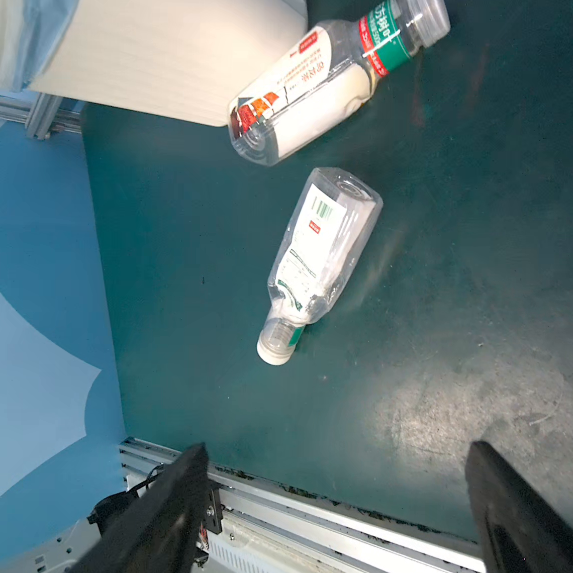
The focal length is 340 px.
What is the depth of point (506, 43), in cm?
23.6
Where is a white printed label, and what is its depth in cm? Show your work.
Position in the image: (300, 282)
Edge pixels: (291, 305), (332, 199)
Size in pixels = sqrt((332 - 291)**2 + (305 - 199)**2) = 114 px
Physical size ~ 10.4 cm
Distance from the camera = focal length * physical size / size in pixels = 340 * 10.4 / 114 = 31.0 cm
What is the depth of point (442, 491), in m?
0.289
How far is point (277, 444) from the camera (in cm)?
42.5
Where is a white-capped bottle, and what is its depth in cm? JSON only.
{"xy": [316, 85], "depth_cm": 26.8}
